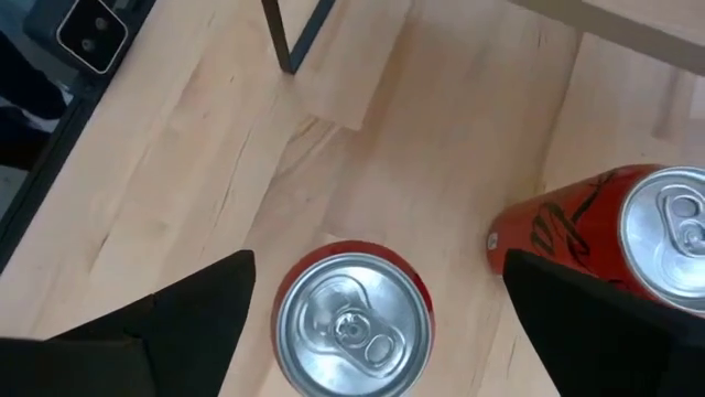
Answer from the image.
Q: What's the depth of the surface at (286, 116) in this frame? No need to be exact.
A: 27 centimetres
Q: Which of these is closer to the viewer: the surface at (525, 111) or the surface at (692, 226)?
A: the surface at (692, 226)
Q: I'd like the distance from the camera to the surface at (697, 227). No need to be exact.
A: 13 centimetres
